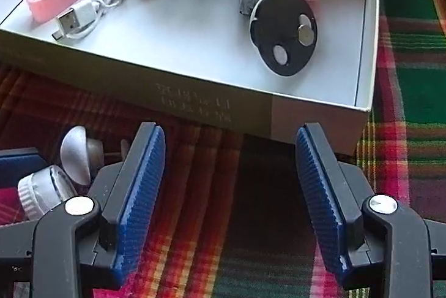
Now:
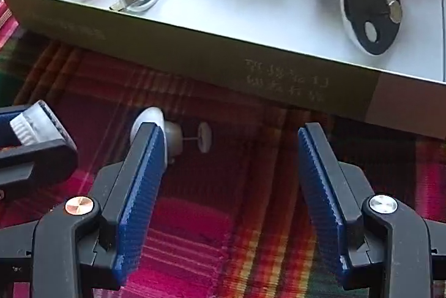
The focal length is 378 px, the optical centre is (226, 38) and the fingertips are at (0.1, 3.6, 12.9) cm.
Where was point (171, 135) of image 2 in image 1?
[94, 151]
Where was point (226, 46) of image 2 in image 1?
[141, 73]
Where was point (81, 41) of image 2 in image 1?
[26, 66]
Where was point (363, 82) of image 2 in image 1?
[262, 104]
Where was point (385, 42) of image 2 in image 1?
[297, 64]
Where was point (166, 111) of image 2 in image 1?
[92, 129]
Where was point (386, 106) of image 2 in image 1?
[290, 125]
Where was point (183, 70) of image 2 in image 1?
[111, 92]
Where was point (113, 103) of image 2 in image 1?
[52, 122]
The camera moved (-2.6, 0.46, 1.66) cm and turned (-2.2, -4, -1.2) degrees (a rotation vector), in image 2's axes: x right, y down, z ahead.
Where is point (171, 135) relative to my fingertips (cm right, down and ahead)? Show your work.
In image 1: (94, 151)
Lens distortion: too large to triangulate
Depth ≈ 13.3 cm
Right of the camera = (x - centre x) * depth / focal length = (171 - 226) * 13.3 / 378 = -1.9 cm
Down from the camera = (y - centre y) * depth / focal length = (135 - 38) * 13.3 / 378 = 3.4 cm
Offset = (right, down, depth) - fingertips = (-1.9, 3.4, 13.3) - (0.1, 3.6, 12.9) = (-2.0, -0.2, 0.4) cm
Between the fingers? maybe
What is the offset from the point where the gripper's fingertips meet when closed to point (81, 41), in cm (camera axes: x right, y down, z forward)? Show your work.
In image 1: (26, 66)
Lens distortion: too large to triangulate
Depth ≈ 18.9 cm
Right of the camera ≈ -7.7 cm
Down from the camera ≈ 0.2 cm
Offset = (right, down, depth) - fingertips = (-7.7, 0.2, 18.9) - (0.1, 3.6, 12.9) = (-7.8, -3.4, 6.0) cm
Between the fingers? no
